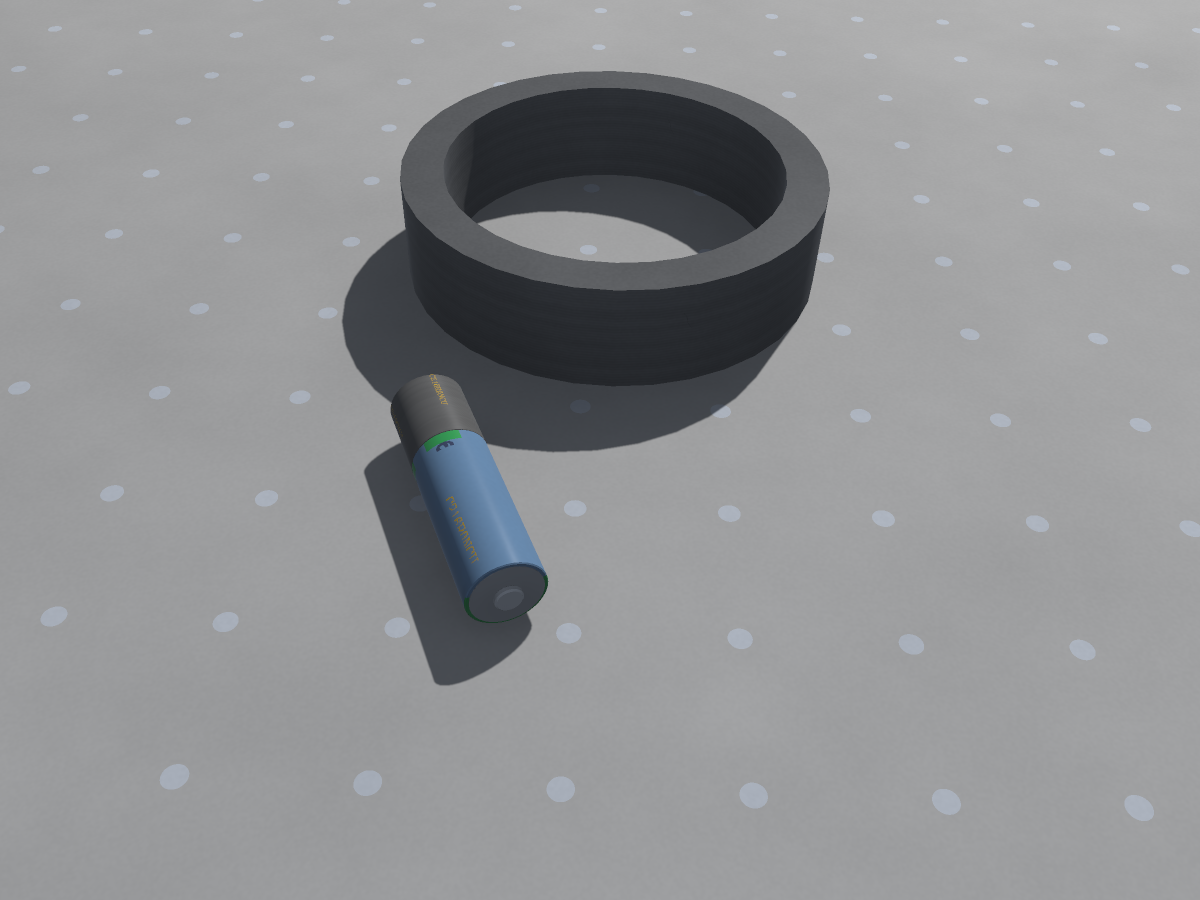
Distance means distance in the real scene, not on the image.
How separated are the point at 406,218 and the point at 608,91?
2.69 inches

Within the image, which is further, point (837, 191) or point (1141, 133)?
point (1141, 133)

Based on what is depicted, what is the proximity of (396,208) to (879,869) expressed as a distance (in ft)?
0.629

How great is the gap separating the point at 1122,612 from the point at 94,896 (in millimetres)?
165

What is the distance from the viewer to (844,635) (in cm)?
18.5

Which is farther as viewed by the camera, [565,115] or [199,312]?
[565,115]

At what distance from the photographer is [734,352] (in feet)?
0.763

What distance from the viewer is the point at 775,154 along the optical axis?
255mm

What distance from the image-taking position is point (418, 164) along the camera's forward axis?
24.5cm

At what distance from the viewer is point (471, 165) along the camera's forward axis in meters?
0.266

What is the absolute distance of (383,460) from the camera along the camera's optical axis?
21.2 cm

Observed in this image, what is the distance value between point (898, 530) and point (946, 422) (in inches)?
1.32

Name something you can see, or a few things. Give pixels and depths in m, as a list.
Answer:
- battery (467, 501): 0.185 m

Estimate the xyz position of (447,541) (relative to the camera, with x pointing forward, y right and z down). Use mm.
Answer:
(184, -25, 15)

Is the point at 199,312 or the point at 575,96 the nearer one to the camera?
the point at 199,312

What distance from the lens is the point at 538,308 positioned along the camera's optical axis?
0.718 ft

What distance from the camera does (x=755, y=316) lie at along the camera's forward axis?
0.753 ft

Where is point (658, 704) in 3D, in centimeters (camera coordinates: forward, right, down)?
(17.4, 0.9, 4.0)
